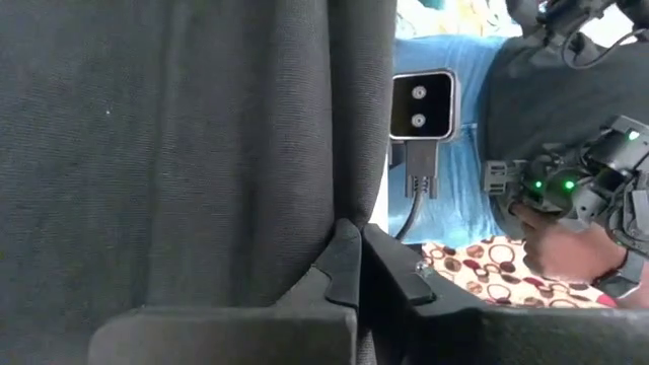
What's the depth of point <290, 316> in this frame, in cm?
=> The camera is separated from point <290, 316> by 3.5 centimetres.
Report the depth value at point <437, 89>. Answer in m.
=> From the viewpoint of this photo, point <437, 89> is 0.213 metres away.
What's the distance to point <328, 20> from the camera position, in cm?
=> Seen from the camera, point <328, 20> lies at a depth of 11.5 centimetres.
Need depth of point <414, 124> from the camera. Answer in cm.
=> From the viewpoint of this photo, point <414, 124> is 22.2 centimetres away.
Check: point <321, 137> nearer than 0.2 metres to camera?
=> Yes.
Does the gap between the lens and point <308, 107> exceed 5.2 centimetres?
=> Yes.
